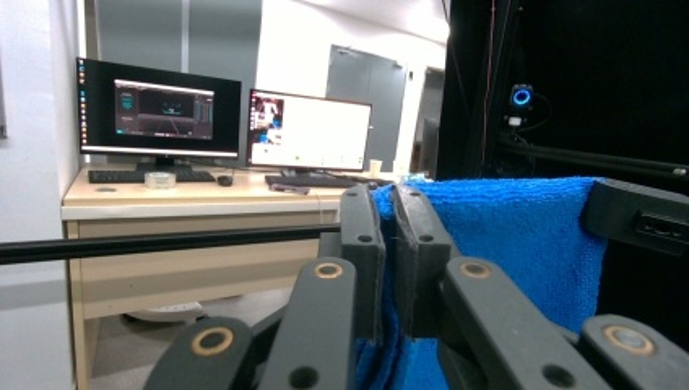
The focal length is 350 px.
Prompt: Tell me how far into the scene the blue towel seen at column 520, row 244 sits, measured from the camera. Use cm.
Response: The blue towel seen at column 520, row 244 sits about 16 centimetres away.

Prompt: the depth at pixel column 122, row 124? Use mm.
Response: Somewhere near 1395 millimetres.

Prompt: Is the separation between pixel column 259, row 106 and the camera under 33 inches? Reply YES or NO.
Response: NO.

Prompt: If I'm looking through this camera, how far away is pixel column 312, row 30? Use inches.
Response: 165 inches from the camera.

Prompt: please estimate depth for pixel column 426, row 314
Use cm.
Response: Estimated at 8 centimetres.

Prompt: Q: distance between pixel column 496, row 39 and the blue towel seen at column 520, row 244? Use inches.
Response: approx 54 inches

